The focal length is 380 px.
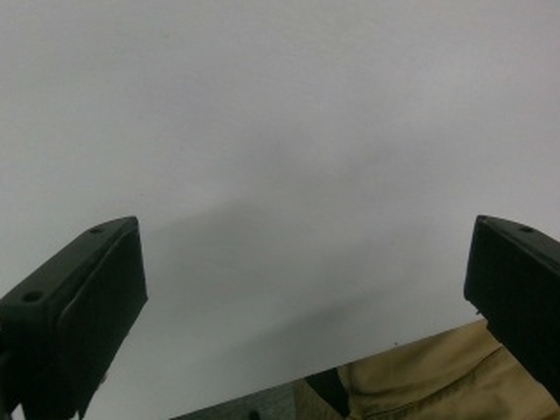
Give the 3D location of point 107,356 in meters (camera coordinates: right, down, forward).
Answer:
(-0.036, 0.030, 0.077)

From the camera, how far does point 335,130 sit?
0.141 meters

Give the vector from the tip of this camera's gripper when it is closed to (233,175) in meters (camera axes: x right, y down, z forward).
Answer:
(-0.023, -0.020, 0.025)

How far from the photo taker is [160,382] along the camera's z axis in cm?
15.0

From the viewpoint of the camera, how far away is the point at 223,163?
137 mm

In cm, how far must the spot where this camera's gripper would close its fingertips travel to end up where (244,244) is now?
3.6

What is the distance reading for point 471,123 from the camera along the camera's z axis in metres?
0.149

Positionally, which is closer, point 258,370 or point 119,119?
point 119,119

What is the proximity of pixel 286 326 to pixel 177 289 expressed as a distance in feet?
0.150

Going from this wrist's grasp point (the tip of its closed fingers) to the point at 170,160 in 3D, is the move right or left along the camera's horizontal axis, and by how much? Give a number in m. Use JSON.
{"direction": "left", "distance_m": 0.045}

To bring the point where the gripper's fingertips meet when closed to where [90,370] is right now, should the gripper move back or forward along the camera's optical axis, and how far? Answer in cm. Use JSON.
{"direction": "back", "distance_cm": 4.4}

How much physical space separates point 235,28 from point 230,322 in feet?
0.356

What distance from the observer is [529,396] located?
270mm

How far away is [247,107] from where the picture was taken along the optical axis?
0.442 ft

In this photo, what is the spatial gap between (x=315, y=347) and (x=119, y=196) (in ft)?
0.320

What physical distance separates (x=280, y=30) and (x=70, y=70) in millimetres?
72

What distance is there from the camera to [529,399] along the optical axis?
270 mm

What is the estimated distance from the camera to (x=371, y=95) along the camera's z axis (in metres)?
0.141

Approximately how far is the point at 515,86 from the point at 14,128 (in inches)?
7.23

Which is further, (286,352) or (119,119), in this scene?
(286,352)

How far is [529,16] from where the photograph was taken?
0.145m

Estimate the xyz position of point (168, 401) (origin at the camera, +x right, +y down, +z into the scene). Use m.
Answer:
(-0.045, 0.078, 0.152)

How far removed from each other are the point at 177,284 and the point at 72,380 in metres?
0.079

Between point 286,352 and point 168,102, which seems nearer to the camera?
point 168,102

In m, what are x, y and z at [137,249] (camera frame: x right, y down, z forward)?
(-0.035, 0.010, 0.092)
